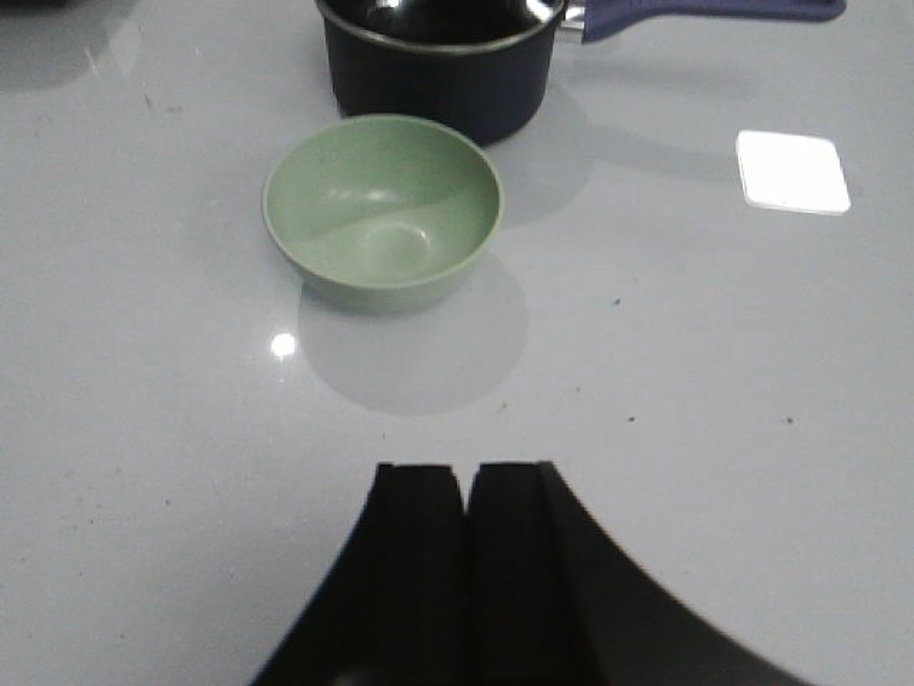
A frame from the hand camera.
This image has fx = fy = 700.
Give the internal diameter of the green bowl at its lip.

~5.1 inches

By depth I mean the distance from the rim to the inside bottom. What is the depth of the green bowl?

~2.1 inches

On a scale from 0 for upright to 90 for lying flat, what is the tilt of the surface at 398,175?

~7 deg

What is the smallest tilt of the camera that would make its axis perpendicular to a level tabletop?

~33 deg

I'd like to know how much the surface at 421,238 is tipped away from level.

~1 deg

